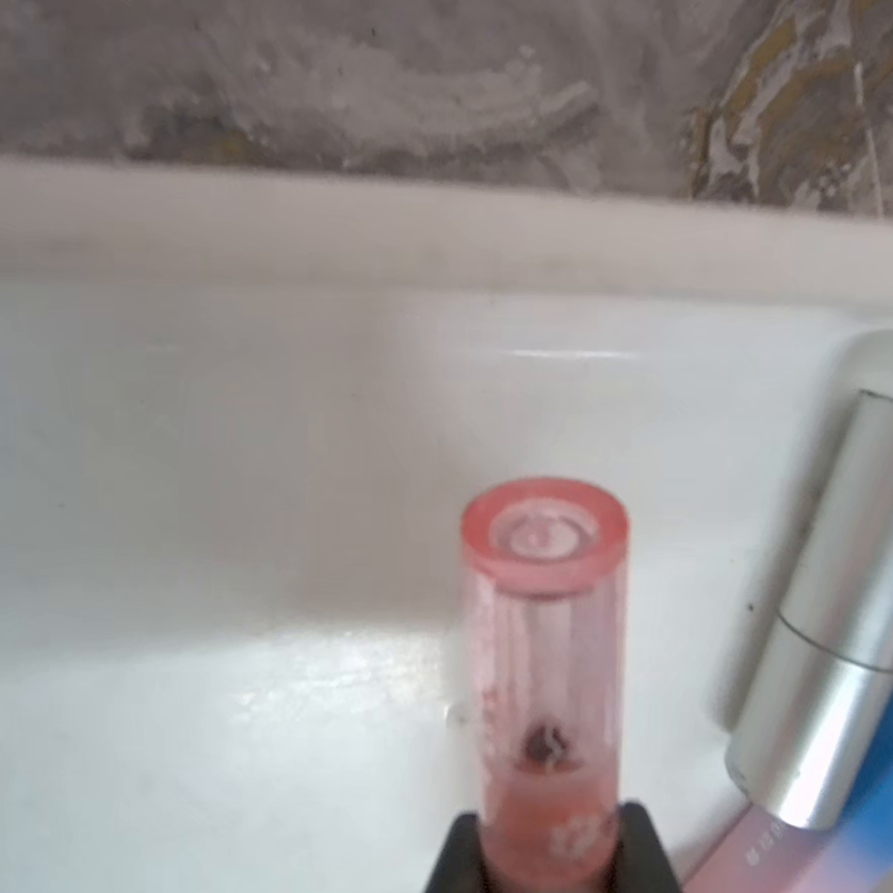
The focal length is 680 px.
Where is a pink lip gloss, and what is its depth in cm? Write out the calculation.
Location: (556, 772)
Edge pixels: (478, 730), (619, 730)
Apparent size = 619 - 478 = 141 px
Actual size: about 1.6 cm
Distance from the camera = focal length * actual size / apparent size = 680 * 1.6 / 141 = 7.7 cm
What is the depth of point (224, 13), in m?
0.089
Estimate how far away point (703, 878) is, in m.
0.149
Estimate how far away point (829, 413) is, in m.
0.124
